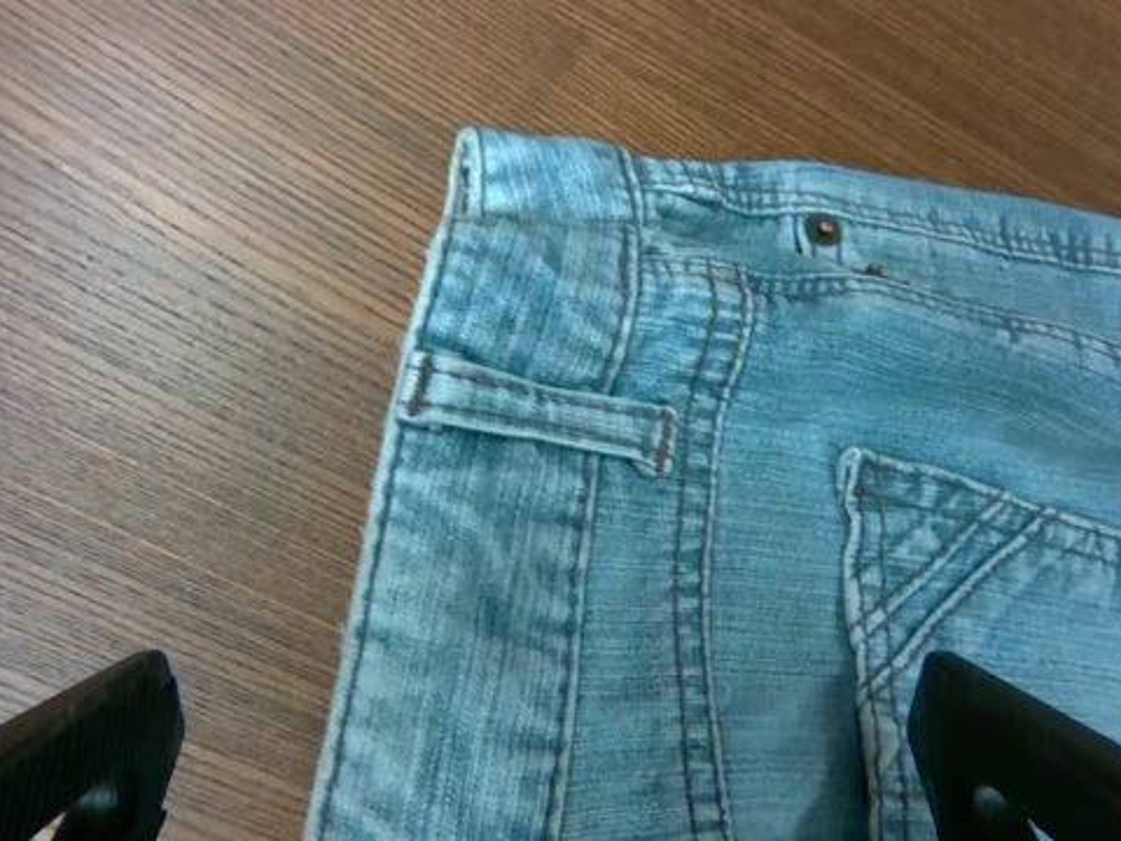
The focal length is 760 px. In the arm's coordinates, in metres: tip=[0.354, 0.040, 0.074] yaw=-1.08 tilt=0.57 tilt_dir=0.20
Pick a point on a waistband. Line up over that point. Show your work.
Waistband: at (606, 188)
Where the gripper would land: (483, 594)
Offset right in the image ≈ 0.025 m
Offset up in the image ≈ 0.096 m
Image right, in the arm's axes = (cos(yaw), sin(yaw)) = (cos(-1.08), sin(-1.08)) = (0.471, -0.882)
Image up, in the arm's axes = (-sin(yaw), cos(yaw)) = (0.882, 0.471)
Move = offset right × image right + offset up × image up = 0.025 × (0.471, -0.882) + 0.096 × (0.882, 0.471) = (0.096, 0.023) m
New position = tip + move = (0.354, 0.040) + (0.096, 0.023) = (0.450, 0.063) m
Distance to move = √(0.096² + 0.023²) = 0.099 m
Lined up already (within 0.02 m)? 0.099 ≥ 0.02, so no
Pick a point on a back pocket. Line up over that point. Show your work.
Back pocket: at (989, 580)
Where the gripper would land: (483, 594)
Offset right in the image ≈ 0.118 m
Offset up in the image ≈ 0.005 m
Image right, in the arm's axes = (cos(yaw), sin(yaw)) = (cos(-1.08), sin(-1.08)) = (0.471, -0.882)
Image up, in the arm's axes = (-sin(yaw), cos(yaw)) = (0.882, 0.471)
Move = offset right × image right + offset up × image up = 0.118 × (0.471, -0.882) + 0.005 × (0.882, 0.471) = (0.060, -0.102) m
New position = tip + move = (0.354, 0.040) + (0.060, -0.102) = (0.414, -0.062) m
Distance to move = √(0.060² + (-0.102)²) = 0.118 m
Lined up already (within 0.02 m)? 0.118 ≥ 0.02, so no
